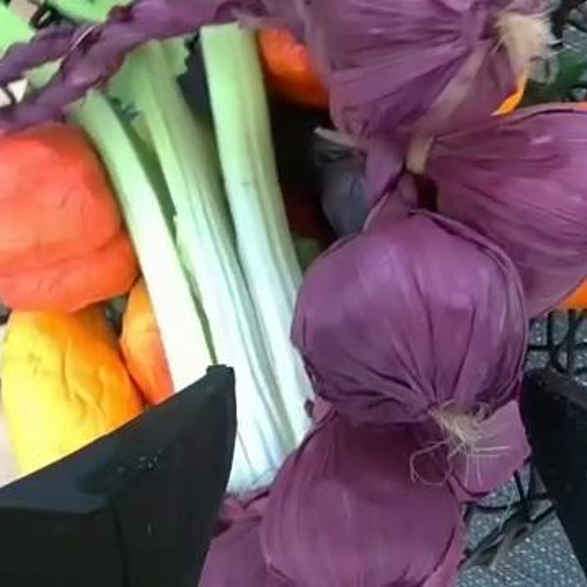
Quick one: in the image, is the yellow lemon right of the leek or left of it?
Left.
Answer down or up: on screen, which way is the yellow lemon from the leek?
Down.
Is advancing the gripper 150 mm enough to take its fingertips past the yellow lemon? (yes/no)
Yes.
